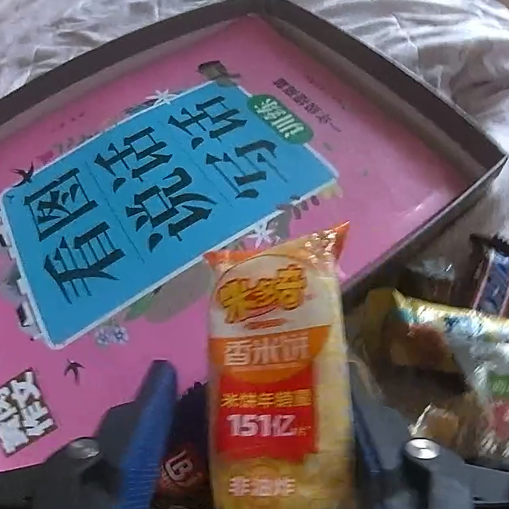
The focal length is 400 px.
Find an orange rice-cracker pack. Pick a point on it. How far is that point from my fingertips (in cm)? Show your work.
Where the fingertips would meet: pixel (256, 372), depth ≈ 13.1 cm
Orange rice-cracker pack: pixel (278, 390), depth ≈ 9.4 cm
Ahead = object depth - fingertip depth = 9.4 - 13.1 = -3.7 cm
Right of the fingertips ≈ 0.5 cm
Down from the fingertips ≈ -0.5 cm
Total distance = √(ahead² + right² + down²) = √((-3.7)² + 0.5² + (-0.5)²) = 3.8 cm
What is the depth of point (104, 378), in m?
0.157
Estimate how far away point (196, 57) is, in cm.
26.0
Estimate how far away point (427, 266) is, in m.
0.170
